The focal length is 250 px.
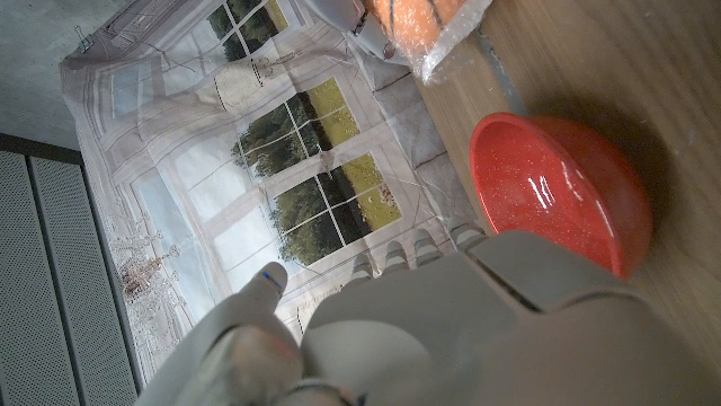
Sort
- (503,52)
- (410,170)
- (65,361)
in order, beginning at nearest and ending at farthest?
(503,52)
(410,170)
(65,361)

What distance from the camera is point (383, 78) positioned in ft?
1.79

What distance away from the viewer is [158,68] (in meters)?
0.67

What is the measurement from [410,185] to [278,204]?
10.40 inches

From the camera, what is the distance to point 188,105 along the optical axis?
0.60 meters

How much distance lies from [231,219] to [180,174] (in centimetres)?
16.2

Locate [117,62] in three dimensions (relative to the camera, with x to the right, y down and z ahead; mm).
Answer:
(-673, -382, 710)

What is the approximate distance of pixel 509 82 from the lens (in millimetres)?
241

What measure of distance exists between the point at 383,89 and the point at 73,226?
1.49 metres

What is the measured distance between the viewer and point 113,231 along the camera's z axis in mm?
612

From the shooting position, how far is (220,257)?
0.55 meters

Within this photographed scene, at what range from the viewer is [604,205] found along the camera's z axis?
13.1cm

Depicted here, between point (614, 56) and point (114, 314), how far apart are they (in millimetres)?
1648

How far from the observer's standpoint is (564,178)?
0.21 m

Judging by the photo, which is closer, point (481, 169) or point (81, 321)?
point (481, 169)

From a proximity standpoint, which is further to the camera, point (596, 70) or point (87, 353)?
point (87, 353)

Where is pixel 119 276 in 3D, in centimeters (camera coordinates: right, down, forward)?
(-57.7, 15.1, 61.5)

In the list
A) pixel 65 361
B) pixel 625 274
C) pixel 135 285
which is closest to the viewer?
pixel 625 274

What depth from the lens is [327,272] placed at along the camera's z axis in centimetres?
46.1

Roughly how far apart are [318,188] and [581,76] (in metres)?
0.40

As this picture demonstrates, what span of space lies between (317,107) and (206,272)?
41.3 cm

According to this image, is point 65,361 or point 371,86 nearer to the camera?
point 371,86

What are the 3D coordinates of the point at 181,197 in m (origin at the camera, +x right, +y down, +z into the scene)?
(-0.391, -0.024, 0.565)
